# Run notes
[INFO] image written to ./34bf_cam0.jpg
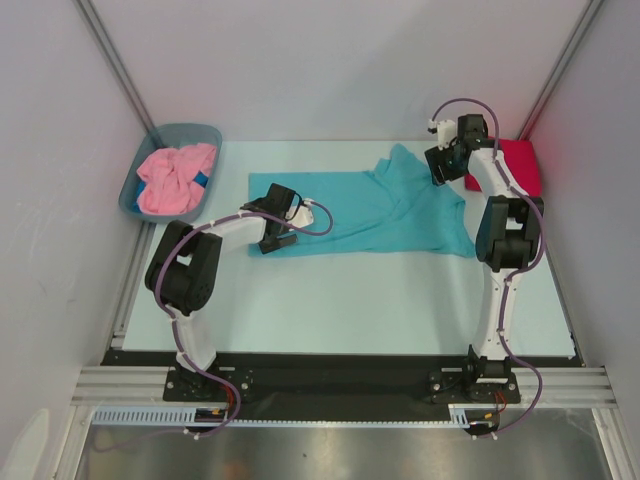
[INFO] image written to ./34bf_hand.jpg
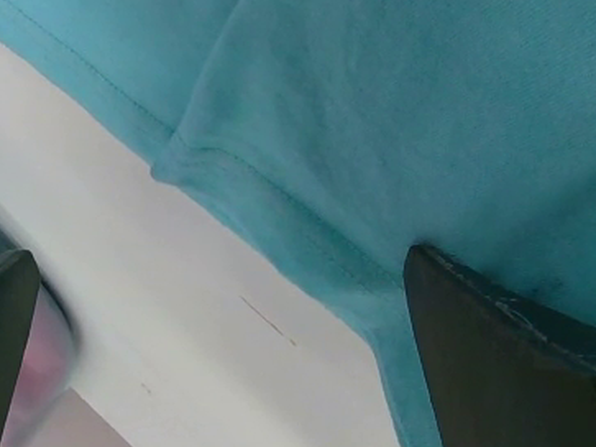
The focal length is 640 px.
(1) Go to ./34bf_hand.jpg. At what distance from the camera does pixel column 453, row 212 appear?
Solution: Close to 14.2 cm.
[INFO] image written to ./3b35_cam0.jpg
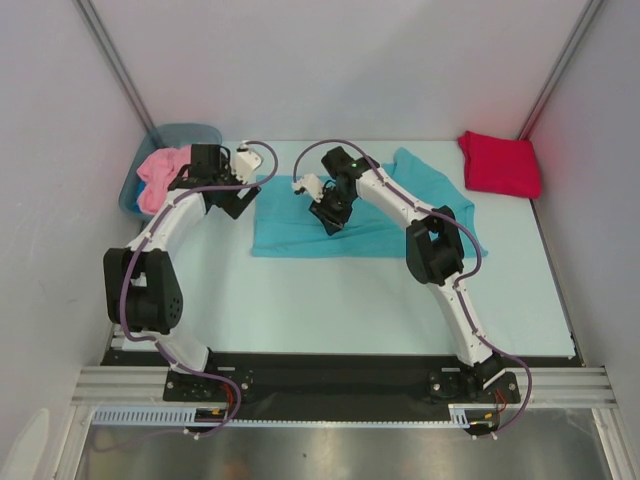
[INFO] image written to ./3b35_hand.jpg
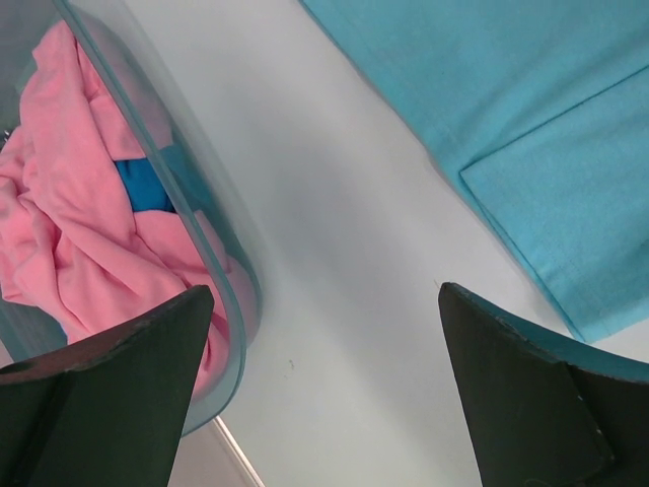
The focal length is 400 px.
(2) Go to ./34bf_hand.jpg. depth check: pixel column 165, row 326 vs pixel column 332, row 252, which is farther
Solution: Probably pixel column 165, row 326.
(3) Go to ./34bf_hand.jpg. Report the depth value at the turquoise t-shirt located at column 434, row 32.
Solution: I'd estimate 11.9 cm.
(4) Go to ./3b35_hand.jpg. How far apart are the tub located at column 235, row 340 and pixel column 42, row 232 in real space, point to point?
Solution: 18.1 cm or so.
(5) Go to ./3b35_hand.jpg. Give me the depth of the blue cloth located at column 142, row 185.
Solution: 28.9 cm from the camera.
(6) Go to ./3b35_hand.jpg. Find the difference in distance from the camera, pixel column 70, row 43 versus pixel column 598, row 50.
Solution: About 8.1 cm.
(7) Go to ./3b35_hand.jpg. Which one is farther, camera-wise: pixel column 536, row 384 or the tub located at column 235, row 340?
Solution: The tub located at column 235, row 340, I'd say.
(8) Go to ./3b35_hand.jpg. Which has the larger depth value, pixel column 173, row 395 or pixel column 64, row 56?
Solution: Farther: pixel column 64, row 56
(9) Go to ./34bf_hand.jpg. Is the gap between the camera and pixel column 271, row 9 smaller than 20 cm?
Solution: yes
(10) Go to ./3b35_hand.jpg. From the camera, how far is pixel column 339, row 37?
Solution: The camera is 25.7 cm from pixel column 339, row 37.
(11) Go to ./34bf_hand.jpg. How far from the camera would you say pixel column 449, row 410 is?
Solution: Looks like 12.8 cm.
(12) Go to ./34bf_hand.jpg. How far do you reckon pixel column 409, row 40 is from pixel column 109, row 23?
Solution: That's roughly 8.8 cm.
